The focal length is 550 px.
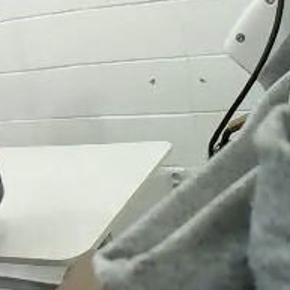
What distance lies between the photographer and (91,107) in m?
1.938

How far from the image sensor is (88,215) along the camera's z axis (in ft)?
3.520

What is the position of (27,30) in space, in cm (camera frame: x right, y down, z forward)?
(-43.5, -41.2, 193.6)

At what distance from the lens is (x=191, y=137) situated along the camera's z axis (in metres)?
1.841

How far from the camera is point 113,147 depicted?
1422mm

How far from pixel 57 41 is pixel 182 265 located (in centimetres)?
189.7

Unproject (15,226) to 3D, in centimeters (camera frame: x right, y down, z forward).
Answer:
(-26.4, 16.0, 107.4)

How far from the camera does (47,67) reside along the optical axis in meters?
1.953

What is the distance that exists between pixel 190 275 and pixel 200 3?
1.713 m

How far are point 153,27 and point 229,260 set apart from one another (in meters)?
1.750

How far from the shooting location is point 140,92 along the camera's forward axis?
6.094 ft

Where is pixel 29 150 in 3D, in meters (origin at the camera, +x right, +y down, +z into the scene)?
(-0.327, 0.016, 1.510)

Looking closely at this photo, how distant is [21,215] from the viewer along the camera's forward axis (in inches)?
43.95

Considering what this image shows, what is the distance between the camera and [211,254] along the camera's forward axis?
8.0cm

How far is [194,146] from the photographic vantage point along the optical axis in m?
1.847
